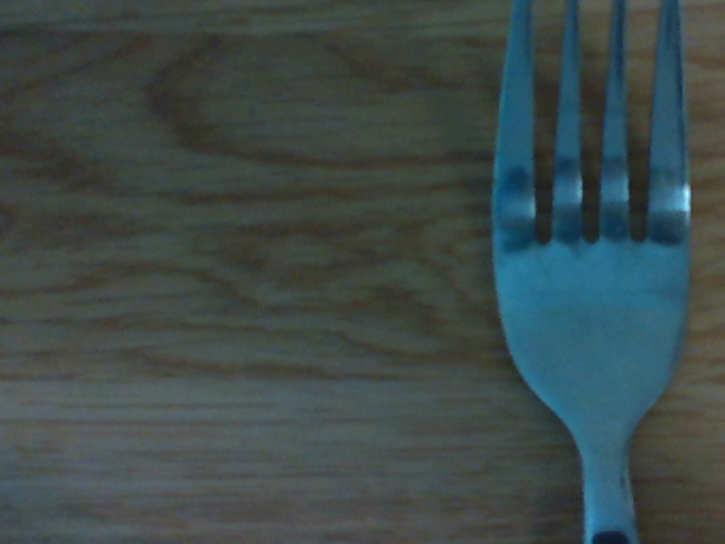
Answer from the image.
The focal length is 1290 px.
Locate a fork with one point. (598,293)
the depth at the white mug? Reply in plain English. I don't see the white mug anywhere in the frame.
